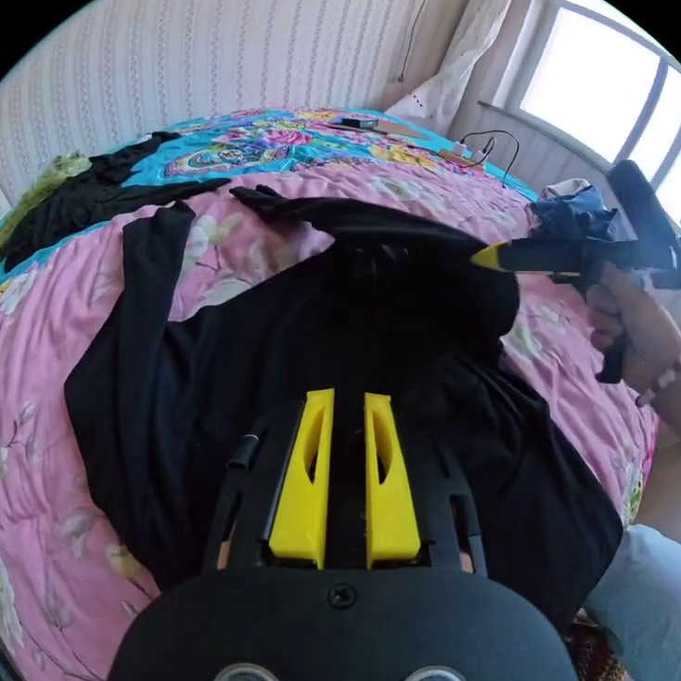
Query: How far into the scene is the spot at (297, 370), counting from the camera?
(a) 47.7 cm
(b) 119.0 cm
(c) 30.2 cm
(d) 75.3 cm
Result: (c)
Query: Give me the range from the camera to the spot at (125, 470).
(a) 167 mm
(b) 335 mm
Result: (a)
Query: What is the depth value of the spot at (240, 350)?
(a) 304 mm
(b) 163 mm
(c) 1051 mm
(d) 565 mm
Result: (a)
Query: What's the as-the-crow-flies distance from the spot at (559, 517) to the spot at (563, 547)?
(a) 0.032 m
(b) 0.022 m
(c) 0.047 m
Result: (c)
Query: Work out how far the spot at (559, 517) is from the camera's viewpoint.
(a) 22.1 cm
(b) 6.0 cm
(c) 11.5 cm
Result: (a)
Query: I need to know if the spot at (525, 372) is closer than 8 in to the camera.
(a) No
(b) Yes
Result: (a)
